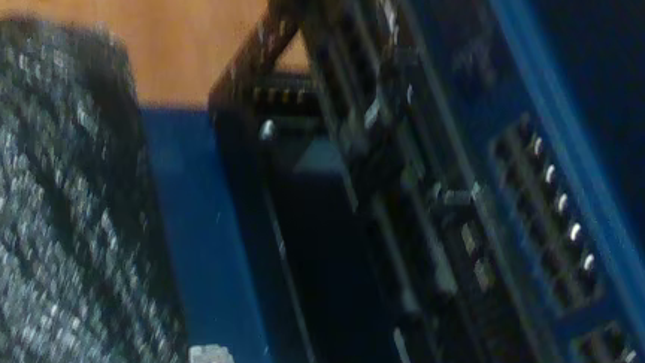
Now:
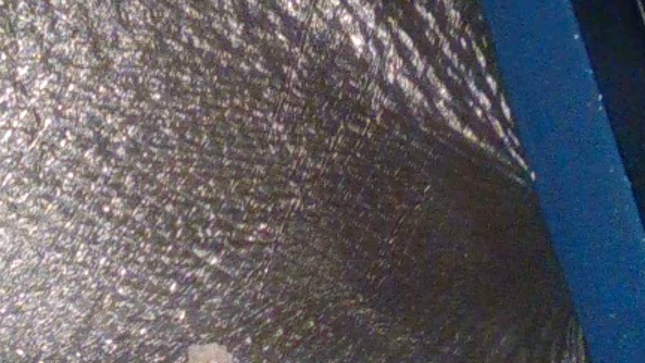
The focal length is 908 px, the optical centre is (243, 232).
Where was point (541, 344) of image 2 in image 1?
out of view
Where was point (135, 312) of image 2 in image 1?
out of view
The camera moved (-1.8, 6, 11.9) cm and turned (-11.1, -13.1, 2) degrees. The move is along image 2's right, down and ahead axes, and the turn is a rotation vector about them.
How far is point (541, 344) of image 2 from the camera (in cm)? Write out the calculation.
Same point in image 1: out of view, so can't triangulate
Depth by eye ≈ 36.9 cm
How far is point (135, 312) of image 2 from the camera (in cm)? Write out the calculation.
Same point in image 1: out of view, so can't triangulate
Depth by eye ≈ 33.2 cm
